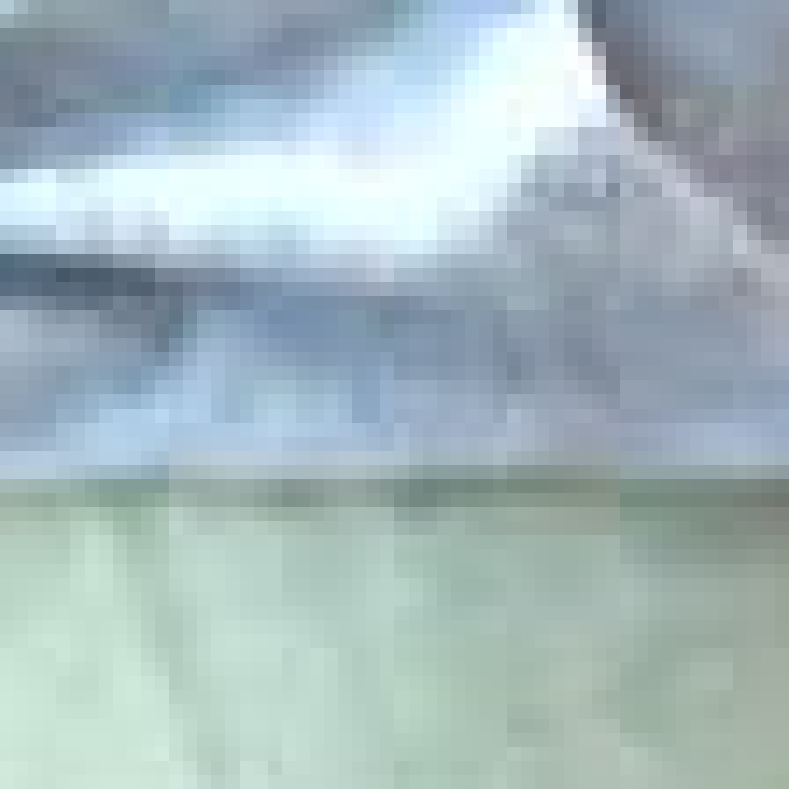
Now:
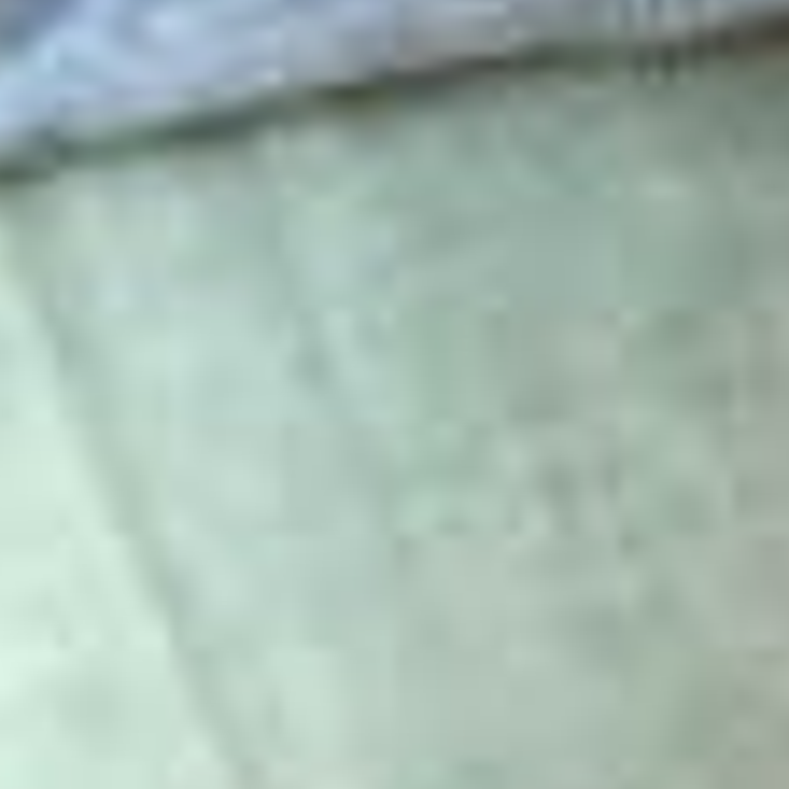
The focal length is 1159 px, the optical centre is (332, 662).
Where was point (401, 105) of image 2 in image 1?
[440, 500]
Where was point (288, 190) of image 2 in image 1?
[349, 546]
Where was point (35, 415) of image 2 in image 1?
[129, 678]
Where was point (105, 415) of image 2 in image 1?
[189, 688]
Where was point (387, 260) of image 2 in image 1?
[422, 608]
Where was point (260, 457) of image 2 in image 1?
[313, 738]
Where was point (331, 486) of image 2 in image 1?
[367, 766]
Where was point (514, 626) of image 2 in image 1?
out of view
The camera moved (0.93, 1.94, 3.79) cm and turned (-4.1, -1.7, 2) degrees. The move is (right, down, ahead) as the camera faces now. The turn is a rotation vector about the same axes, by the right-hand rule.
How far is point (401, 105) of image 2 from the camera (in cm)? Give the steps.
Match in image 1: (440, 500)
Lens distortion: too large to triangulate
Depth by eye ≈ 9.8 cm
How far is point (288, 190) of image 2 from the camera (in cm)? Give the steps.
Match in image 1: (349, 546)
Lens distortion: too large to triangulate
Depth by eye ≈ 10.6 cm
